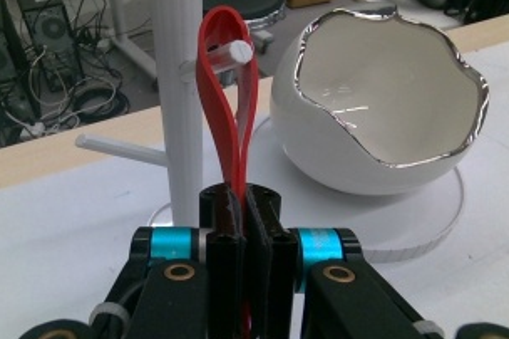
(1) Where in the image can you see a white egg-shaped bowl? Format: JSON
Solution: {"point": [384, 106]}
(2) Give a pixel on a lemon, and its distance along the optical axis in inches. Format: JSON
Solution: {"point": null, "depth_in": null}
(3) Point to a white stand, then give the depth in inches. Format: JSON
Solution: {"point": [181, 106], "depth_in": 6.3}
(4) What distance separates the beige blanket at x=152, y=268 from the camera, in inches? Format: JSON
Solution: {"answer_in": null}
